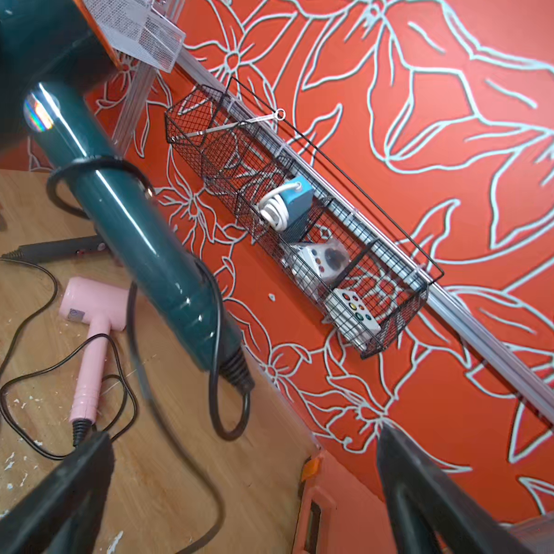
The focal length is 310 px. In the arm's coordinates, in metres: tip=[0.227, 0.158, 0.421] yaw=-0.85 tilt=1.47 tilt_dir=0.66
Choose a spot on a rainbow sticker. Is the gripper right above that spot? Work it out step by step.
Rainbow sticker: at (38, 114)
Going straight down, the gripper lands: below the picture
Error right in the picture ≈ -0.126 m
Error up in the picture ≈ 0.113 m
Picture right, in the arm's axes = (cos(yaw), sin(yaw)) = (cos(-0.85), sin(-0.85)) = (0.660, -0.751)
Picture up, in the arm's axes = (-sin(yaw), cos(yaw)) = (0.751, 0.660)
Move = error right · picture right + error up · picture up = -0.126 · (0.660, -0.751) + 0.113 · (0.751, 0.660) = (0.002, 0.169) m
Target = tip + move = (0.227, 0.158) + (0.002, 0.169) = (0.229, 0.327) m
Length of the move = √(0.002² + 0.169²) = 0.169 m
Lined up (within 0.02 m)? 0.169 ≥ 0.02, so no
